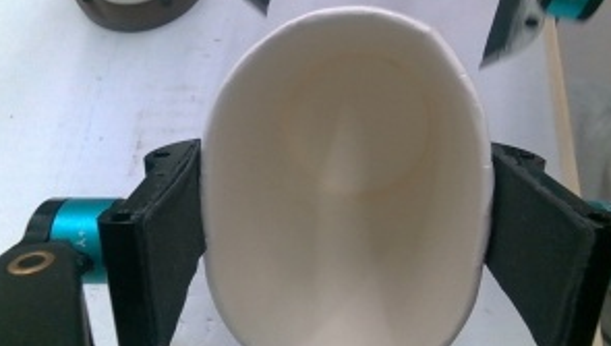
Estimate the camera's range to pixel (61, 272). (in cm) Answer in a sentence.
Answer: The camera sees pixel (61, 272) at a depth of 6.5 cm.
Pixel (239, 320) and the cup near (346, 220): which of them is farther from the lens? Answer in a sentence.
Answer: Of pixel (239, 320) and the cup near (346, 220), the more remote from the camera is the cup near (346, 220).
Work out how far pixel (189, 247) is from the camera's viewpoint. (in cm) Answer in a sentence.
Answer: The camera is separated from pixel (189, 247) by 8.9 cm.
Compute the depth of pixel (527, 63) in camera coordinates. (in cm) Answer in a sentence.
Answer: The z-distance from the camera to pixel (527, 63) is 29.7 cm.
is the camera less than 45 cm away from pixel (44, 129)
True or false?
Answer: true
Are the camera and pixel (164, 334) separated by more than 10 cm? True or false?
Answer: false
